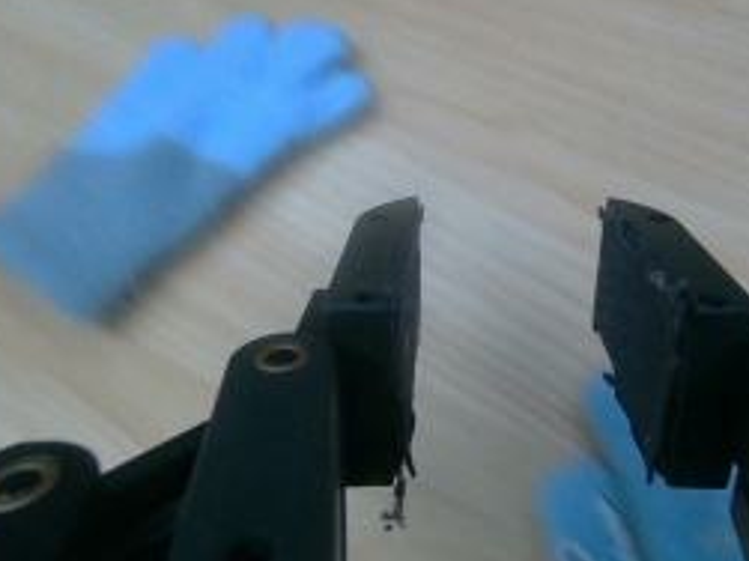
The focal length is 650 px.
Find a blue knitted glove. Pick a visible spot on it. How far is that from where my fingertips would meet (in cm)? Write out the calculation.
Where the fingertips would meet: at (497, 264), depth ≈ 11.2 cm
Blue knitted glove: at (216, 108), depth ≈ 21.4 cm
Forward = object depth - fingertip depth = 21.4 - 11.2 = 10.2 cm
Right of the fingertips ≈ -8.5 cm
Down from the fingertips ≈ -4.5 cm
Straight-line distance = sqrt(forward^2 + right^2 + down^2) = sqrt(10.2^2 + (-8.5)^2 + (-4.5)^2) = 14.0 cm
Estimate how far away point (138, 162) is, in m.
0.203
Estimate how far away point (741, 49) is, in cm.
22.8
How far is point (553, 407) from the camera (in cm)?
16.8
